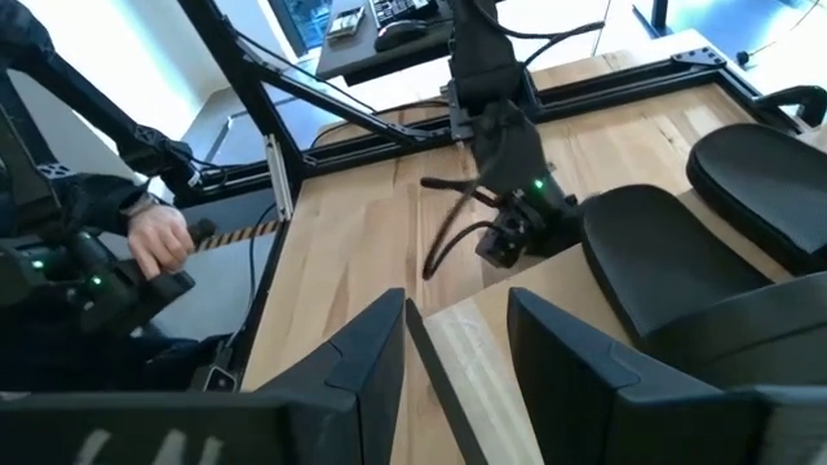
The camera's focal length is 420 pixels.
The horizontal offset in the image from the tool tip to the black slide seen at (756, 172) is 24cm right.
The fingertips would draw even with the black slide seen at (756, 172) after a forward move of 21cm.
